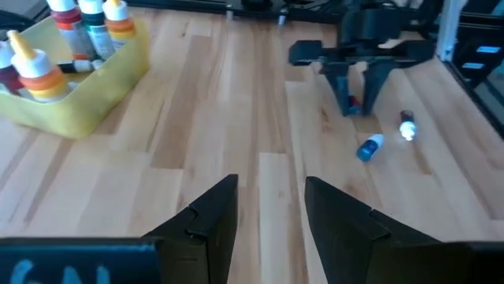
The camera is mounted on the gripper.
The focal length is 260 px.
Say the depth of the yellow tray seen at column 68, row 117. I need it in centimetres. Around 27.7 cm.
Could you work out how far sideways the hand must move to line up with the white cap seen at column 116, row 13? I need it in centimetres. 18.4 cm left.
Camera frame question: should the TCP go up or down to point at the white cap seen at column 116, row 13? Up.
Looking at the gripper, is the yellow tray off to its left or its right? Left.
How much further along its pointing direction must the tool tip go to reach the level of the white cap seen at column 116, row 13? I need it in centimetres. Around 25.8 cm.
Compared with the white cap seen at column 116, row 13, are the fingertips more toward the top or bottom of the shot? Bottom.
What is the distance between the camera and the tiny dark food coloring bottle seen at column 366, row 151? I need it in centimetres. Around 31.7 cm.
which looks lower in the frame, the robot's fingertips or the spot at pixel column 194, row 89 The robot's fingertips.
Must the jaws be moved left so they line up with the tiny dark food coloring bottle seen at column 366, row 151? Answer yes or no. No.
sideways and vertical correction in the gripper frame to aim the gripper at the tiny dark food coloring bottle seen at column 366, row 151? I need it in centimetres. 13.0 cm right, then 6.0 cm down.
